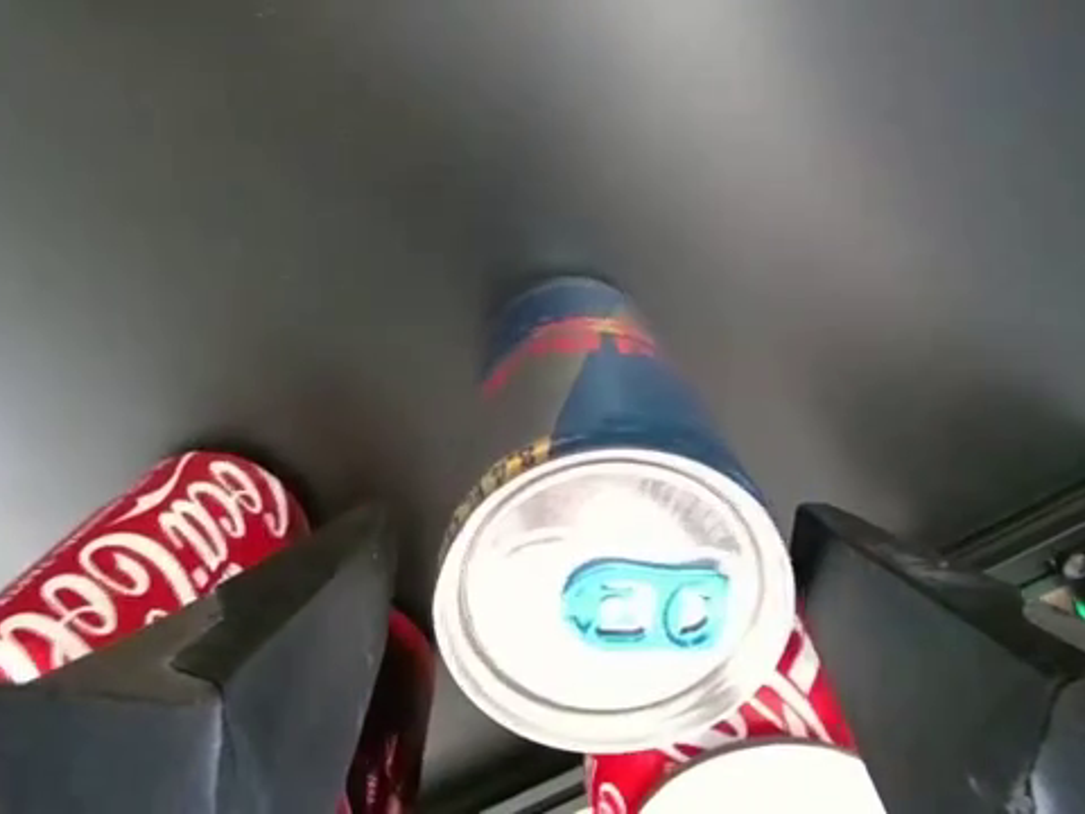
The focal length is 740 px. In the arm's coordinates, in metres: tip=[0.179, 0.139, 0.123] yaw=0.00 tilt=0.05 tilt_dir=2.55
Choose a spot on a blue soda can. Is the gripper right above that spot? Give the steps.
Blue soda can: at (618, 598)
Where the gripper would land: (597, 534)
Offset right in the image ≈ 0.003 m
Offset up in the image ≈ -0.007 m
Image right, in the arm's axes = (cos(yaw), sin(yaw)) = (cos(0.00), sin(0.00)) = (1.000, 0.000)
Image up, in the arm's axes = (-sin(yaw), cos(yaw)) = (0.000, 1.000)
Move = offset right × image right + offset up × image up = 0.003 × (1.000, 0.000) + (-0.007) × (0.000, 1.000) = (0.003, -0.007) m
Goal = tip + move = (0.179, 0.139) + (0.003, -0.007) = (0.182, 0.132) m
Length of the move = √(0.003² + (-0.007)²) = 0.008 m
Lined up (within 0.02 m)? 0.008 < 0.02, so yes
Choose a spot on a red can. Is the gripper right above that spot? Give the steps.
Red can: at (206, 516)
Where the gripper would land: (597, 534)
Offset right in the image ≈ -0.101 m
Offset up in the image ≈ -0.040 m (measured in the arm's xy plane; from this camera angle, the point appears above the landing spot)
Image right, in the arm's axes = (cos(yaw), sin(yaw)) = (cos(0.00), sin(0.00)) = (1.000, 0.000)
Image up, in the arm's axes = (-sin(yaw), cos(yaw)) = (0.000, 1.000)
Move = offset right × image right + offset up × image up = -0.101 × (1.000, 0.000) + (-0.040) × (0.000, 1.000) = (-0.101, -0.040) m
Goal = tip + move = (0.179, 0.139) + (-0.101, -0.040) = (0.078, 0.099) m
Length of the move = √((-0.101)² + (-0.040)²) = 0.109 m
Lined up (within 0.02 m)? 0.109 ≥ 0.02, so no
